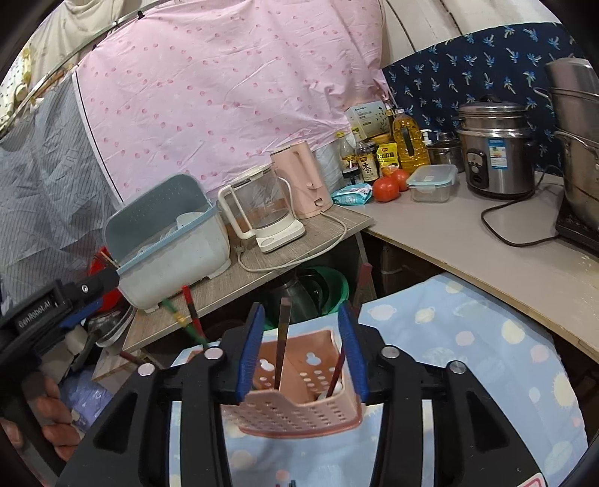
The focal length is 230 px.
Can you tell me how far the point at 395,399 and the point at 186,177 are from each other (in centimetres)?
72.6

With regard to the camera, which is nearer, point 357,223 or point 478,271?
point 478,271

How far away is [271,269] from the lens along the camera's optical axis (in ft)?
1.764

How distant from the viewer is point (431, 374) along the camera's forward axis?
6.6 centimetres

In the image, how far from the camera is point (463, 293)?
0.338 meters

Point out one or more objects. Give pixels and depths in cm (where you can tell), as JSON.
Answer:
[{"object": "green chopstick", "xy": [184, 322]}, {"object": "dark brown chopstick", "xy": [282, 337]}, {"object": "green basin", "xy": [326, 289], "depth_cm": 77.4}, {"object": "pink perforated utensil holder", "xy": [300, 397]}, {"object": "counter", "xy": [487, 244], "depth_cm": 35.6}]

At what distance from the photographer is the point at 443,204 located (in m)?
0.551

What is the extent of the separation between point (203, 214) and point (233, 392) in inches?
22.09

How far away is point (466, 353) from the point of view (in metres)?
0.245

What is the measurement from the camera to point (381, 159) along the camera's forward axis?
81.7 cm

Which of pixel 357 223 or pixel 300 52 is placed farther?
pixel 300 52

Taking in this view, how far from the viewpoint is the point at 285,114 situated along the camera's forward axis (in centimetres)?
77.5

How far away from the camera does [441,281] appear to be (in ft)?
1.270

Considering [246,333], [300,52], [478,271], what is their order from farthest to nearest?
[300,52], [478,271], [246,333]

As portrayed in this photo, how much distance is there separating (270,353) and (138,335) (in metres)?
0.516

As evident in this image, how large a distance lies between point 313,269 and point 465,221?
548mm

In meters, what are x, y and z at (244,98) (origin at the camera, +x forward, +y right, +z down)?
(0.698, -0.208, -0.562)

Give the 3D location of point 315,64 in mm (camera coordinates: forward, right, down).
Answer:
(747, 58, -798)
